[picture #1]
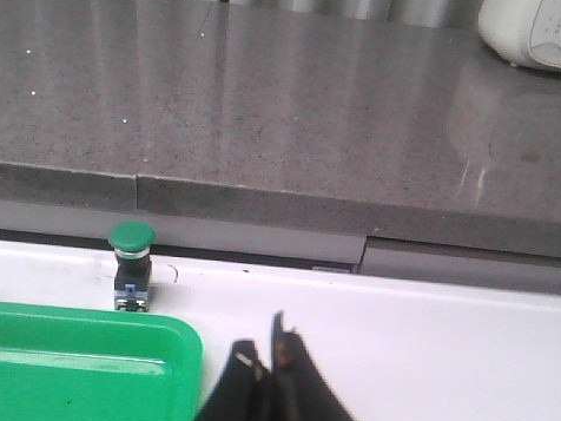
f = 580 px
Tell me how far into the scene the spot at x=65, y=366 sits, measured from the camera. 44.9 cm
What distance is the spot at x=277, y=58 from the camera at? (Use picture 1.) 84.2 cm
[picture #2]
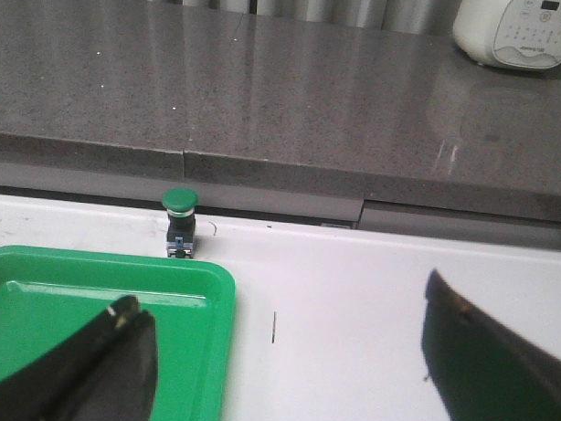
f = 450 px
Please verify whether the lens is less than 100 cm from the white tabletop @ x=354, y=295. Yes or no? Yes
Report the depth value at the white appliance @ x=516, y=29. 79.6 cm
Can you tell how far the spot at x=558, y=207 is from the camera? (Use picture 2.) 54.7 cm
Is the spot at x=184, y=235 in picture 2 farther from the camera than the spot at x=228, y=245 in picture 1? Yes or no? No
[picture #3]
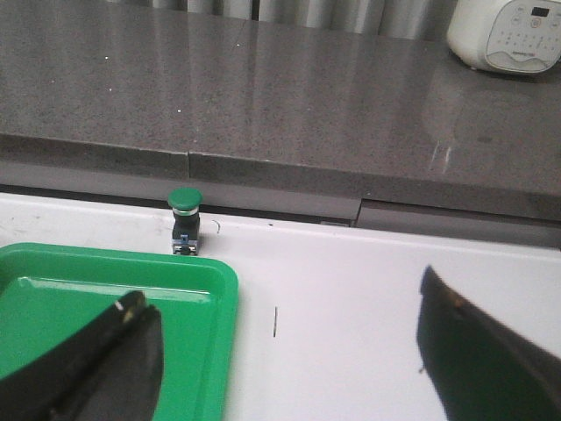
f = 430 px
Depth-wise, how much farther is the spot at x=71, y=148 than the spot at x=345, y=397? 13.6 cm
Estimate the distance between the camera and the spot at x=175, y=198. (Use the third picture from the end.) 53.9 cm
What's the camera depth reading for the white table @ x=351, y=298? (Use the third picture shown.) 48.6 cm
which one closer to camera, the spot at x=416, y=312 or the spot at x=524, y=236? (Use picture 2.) The spot at x=416, y=312
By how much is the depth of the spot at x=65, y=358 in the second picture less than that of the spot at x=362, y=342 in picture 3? 35.7 cm
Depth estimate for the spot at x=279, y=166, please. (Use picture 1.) 57.4 cm
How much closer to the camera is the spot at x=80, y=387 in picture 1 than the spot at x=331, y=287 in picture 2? 6.7 cm
